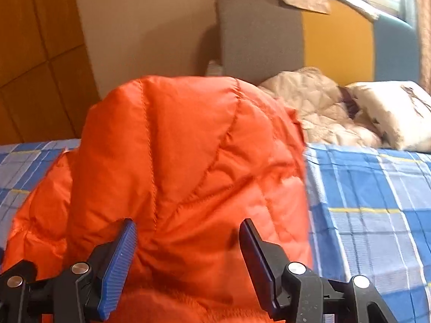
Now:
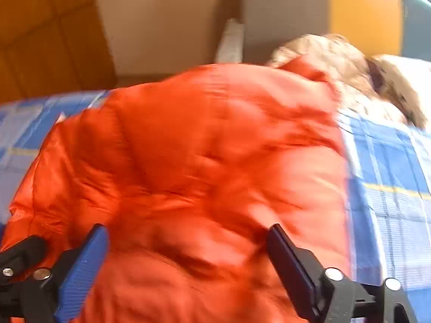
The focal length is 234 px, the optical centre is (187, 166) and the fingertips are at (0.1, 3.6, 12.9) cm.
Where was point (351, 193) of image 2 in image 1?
[317, 218]
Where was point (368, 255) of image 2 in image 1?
[333, 270]
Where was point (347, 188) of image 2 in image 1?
[313, 214]
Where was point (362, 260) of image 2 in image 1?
[328, 273]
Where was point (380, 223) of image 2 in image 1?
[346, 241]
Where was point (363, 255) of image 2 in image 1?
[329, 269]
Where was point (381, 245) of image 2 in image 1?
[346, 260]
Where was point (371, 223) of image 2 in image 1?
[336, 241]
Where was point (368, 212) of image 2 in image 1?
[333, 233]
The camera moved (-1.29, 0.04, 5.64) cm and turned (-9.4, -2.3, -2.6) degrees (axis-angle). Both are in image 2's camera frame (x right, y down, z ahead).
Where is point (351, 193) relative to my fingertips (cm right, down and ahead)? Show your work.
In image 1: (317, 218)
Lens distortion: too large to triangulate
Estimated depth ≈ 25.1 cm
Right of the camera ≈ 21.5 cm
Down from the camera ≈ 3.6 cm
Offset = (right, down, depth) - fingertips = (21.5, 3.6, 25.1) - (0.1, 3.6, 12.9) = (21.4, 0.0, 12.2) cm
Between the fingers? no
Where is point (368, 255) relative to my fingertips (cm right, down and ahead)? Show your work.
In image 1: (333, 270)
Lens distortion: too large to triangulate
Estimated depth ≈ 19.2 cm
Right of the camera ≈ 20.6 cm
Down from the camera ≈ 10.2 cm
Offset = (right, down, depth) - fingertips = (20.6, 10.2, 19.2) - (0.1, 3.6, 12.9) = (20.5, 6.6, 6.3) cm
Between the fingers? no
